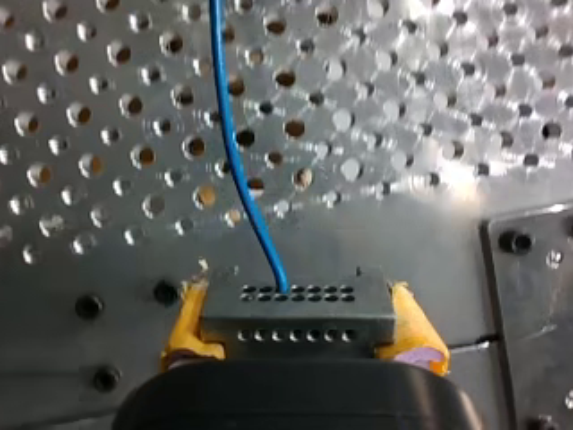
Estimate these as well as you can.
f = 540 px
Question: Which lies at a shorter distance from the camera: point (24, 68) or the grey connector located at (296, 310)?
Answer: The grey connector located at (296, 310).

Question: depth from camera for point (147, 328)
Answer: 21.6 centimeters.

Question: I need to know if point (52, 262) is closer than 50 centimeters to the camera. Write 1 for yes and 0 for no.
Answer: 1

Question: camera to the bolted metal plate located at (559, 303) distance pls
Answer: 21.7 centimeters.

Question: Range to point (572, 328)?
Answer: 21.8 centimeters.

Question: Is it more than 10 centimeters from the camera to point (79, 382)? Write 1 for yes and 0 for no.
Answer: 1

